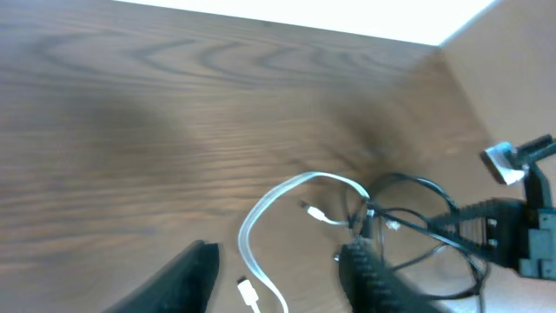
Which one is deeper in the image, the spot at (464, 279) or the spot at (129, 297)?
spot at (464, 279)
depth of the spot at (33, 276)
In inches, please. Leave out the unit.
10.0
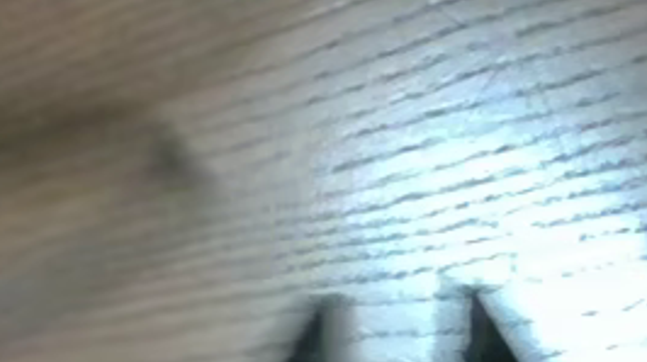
depth of the spot at (424, 287)
In inches, please. Leave out the unit.
7.1
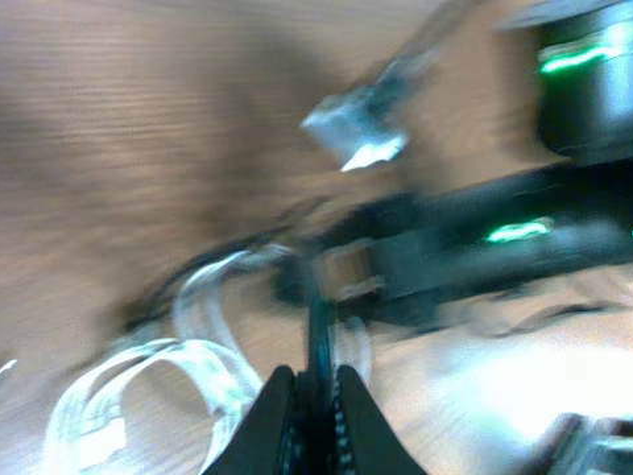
depth of the spot at (110, 178)
In inches, please. Leave out the unit.
11.9
